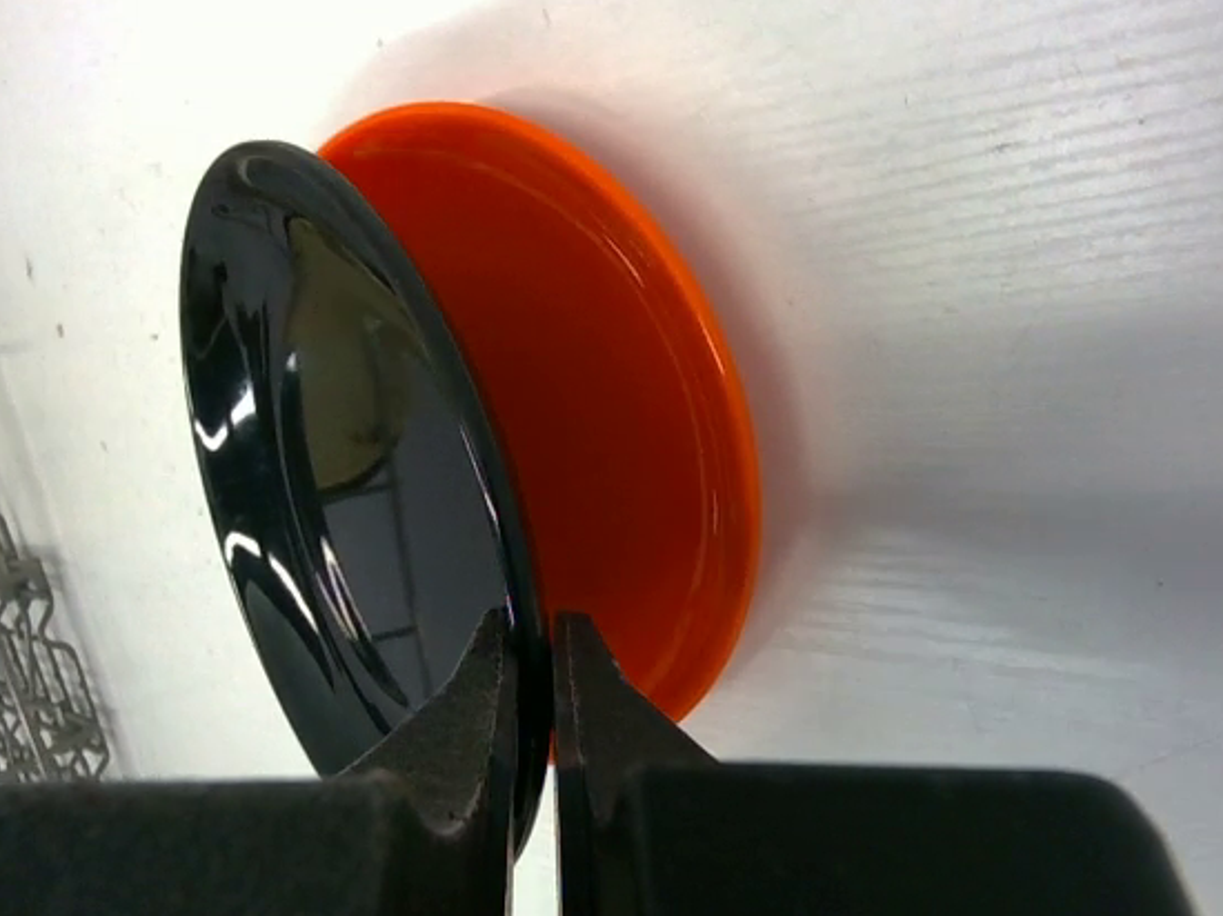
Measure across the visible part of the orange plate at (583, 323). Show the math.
Real span: about 12.1 cm
Edges: (453, 105), (727, 656)
Span in the image = sqrt((727 - 453)^2 + (656 - 105)^2) = 615 px
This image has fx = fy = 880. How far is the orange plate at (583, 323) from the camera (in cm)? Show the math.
Distance from the camera = focal length * real span / span in the image = 880 * 12.1 / 615 = 17.3 cm
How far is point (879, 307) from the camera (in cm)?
14.5
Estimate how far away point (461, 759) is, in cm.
8.4
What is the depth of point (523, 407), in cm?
19.1
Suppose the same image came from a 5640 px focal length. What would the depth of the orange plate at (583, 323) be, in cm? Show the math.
Distance from the camera = focal length * real span / span in the image = 5640 * 12.1 / 615 = 111.0 cm
